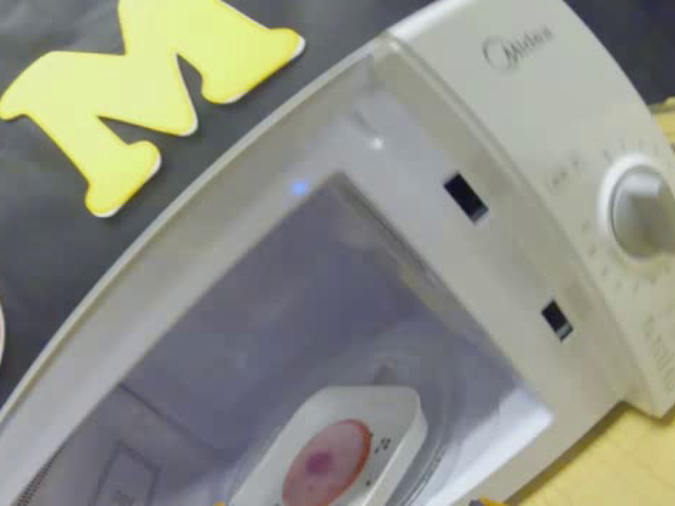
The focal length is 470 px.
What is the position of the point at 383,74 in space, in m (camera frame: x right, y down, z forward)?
(0.016, -0.074, 0.153)

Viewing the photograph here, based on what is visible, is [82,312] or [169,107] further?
[169,107]

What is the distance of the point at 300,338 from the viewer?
1.695 ft

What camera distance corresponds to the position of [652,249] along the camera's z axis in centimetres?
17.3

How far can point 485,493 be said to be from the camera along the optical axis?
202mm

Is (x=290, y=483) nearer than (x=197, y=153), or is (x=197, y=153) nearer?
(x=290, y=483)

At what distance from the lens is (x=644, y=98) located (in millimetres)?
617

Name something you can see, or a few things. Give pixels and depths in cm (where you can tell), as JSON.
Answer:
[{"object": "plate", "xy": [328, 473]}, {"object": "microwave", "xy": [560, 163], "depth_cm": 16.2}]

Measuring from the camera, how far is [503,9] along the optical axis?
0.149 metres

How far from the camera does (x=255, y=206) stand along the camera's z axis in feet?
0.515

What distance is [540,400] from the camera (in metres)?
0.203

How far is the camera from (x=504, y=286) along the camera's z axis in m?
0.184

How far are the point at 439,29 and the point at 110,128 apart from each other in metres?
0.526

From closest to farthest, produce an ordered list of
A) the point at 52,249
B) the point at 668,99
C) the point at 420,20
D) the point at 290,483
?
the point at 420,20, the point at 290,483, the point at 52,249, the point at 668,99

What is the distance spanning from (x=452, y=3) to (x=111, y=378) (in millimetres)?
209

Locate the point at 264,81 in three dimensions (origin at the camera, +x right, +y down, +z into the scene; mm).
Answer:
(-94, -263, 566)

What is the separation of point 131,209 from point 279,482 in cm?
42.2

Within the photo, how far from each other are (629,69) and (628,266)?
26.94 inches
